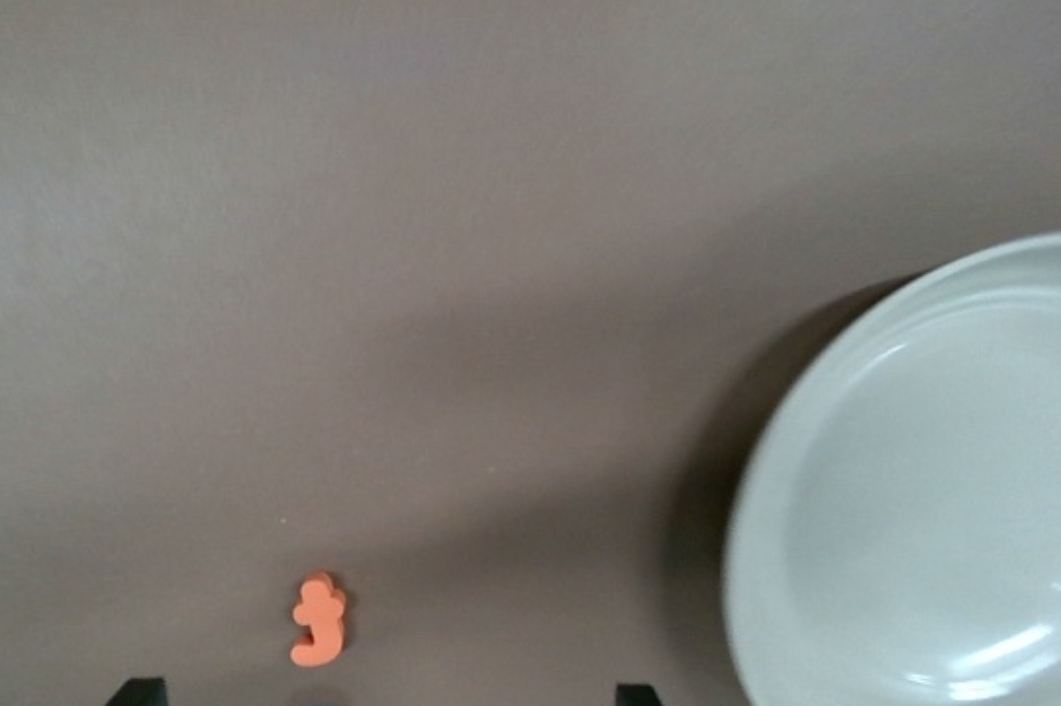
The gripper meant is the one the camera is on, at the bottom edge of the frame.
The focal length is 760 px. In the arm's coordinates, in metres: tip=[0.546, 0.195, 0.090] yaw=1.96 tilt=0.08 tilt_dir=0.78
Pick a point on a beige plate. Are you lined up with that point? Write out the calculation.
Beige plate: at (914, 540)
Where the gripper would land: (405, 552)
Gap right in the image ≈ 0.173 m
Gap up in the image ≈ 0.001 m
Image right, in the arm's axes = (cos(yaw), sin(yaw)) = (cos(1.96), sin(1.96)) = (-0.379, 0.925)
Image up, in the arm's axes = (-sin(yaw), cos(yaw)) = (-0.925, -0.379)
Move = gap right * image right + gap up * image up = 0.173 * (-0.379, 0.925) + 0.001 * (-0.925, -0.379) = (-0.066, 0.160) m
New position = tip + move = (0.546, 0.195) + (-0.066, 0.160) = (0.480, 0.355) m
Length of the move = sqrt((-0.066)^2 + 0.160^2) = 0.173 m
Lined up (within 0.02 m)? 0.173 >= 0.02, so no
